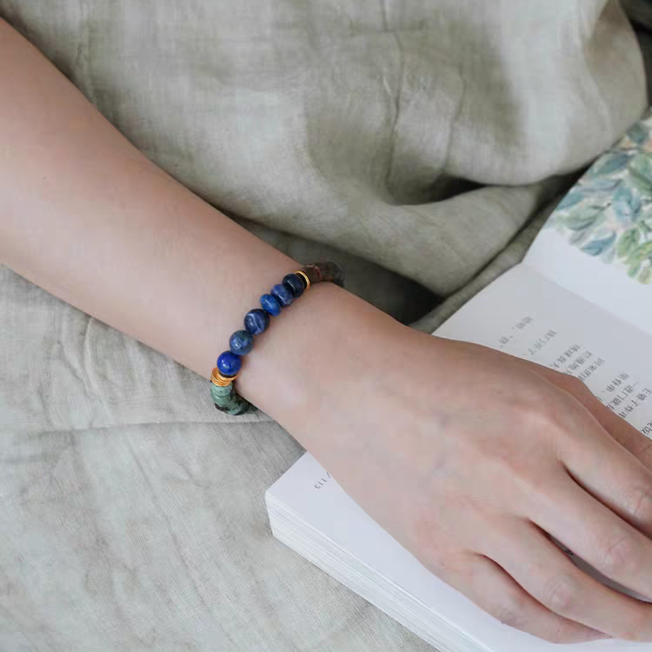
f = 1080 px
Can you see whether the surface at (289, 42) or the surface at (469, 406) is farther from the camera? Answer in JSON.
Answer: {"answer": "surface at (289, 42)"}
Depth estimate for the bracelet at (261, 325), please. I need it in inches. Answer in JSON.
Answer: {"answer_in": 14.1}
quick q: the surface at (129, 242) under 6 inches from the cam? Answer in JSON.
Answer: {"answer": false}
